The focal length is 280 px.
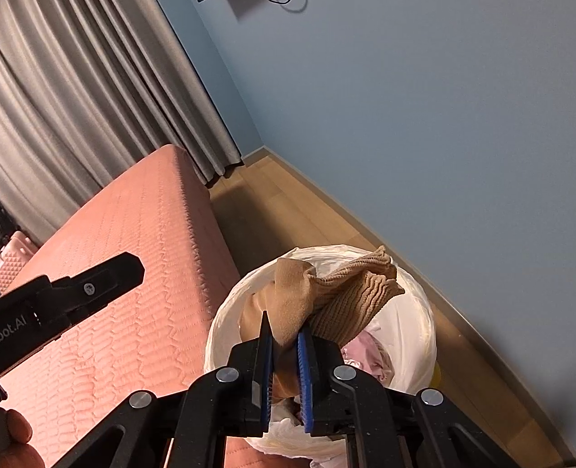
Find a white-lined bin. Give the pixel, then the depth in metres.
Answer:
[419,311], 0.253 metres

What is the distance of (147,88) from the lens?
4.377 ft

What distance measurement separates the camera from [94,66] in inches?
42.68

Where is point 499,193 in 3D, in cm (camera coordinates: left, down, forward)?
(-35.5, -7.5, 37.1)

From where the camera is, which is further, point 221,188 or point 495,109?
point 221,188

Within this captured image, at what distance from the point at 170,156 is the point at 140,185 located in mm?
182

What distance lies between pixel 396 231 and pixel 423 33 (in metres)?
0.600

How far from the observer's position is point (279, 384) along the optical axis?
0.103 m

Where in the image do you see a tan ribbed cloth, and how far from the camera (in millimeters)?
[328, 298], 106 millimeters

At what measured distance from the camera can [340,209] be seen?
113.4 cm

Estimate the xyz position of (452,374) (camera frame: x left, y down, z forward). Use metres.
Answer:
(-0.449, 0.373, 0.596)

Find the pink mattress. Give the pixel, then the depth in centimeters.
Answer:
(147, 326), 38.7 centimeters

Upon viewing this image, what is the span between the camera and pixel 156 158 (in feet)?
3.554

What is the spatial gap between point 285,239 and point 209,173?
0.876m

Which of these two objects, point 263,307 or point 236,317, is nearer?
point 263,307

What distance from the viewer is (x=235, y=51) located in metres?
1.123

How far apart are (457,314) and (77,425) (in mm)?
914

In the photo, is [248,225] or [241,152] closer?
[248,225]

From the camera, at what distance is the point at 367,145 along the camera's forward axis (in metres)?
0.695

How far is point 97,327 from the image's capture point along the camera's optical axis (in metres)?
0.432
